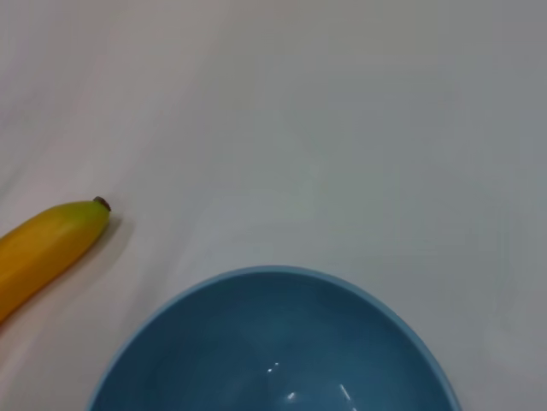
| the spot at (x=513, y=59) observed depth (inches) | 11.5 |
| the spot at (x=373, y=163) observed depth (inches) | 11.4 |
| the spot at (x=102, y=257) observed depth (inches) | 12.7 |
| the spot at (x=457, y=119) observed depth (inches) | 11.3 |
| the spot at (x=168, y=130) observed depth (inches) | 14.0 |
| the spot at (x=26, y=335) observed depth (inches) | 12.3 |
